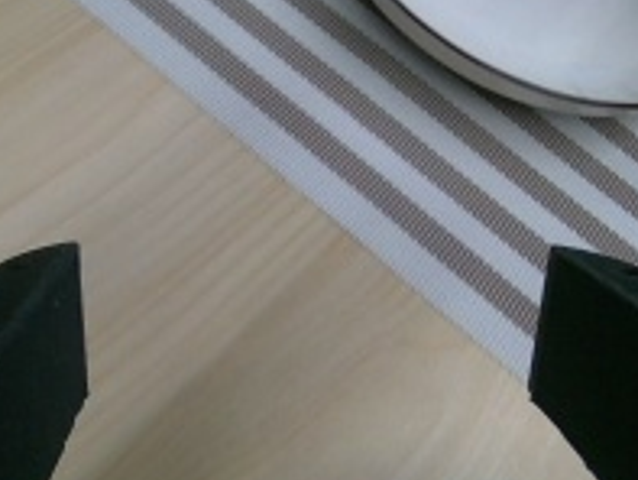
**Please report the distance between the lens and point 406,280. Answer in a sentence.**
The picture puts point 406,280 at a depth of 23.1 cm.

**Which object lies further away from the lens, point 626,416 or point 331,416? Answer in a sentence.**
Between point 626,416 and point 331,416, the more distant from the lens is point 331,416.

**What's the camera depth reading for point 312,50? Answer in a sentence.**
Measured from the camera, point 312,50 is 26.2 cm away.

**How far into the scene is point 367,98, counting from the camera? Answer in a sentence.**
Point 367,98 is at a depth of 25.8 cm.

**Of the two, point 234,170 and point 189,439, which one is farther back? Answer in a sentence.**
Checking point 234,170 against point 189,439, the farther from the camera turns out to be point 234,170.

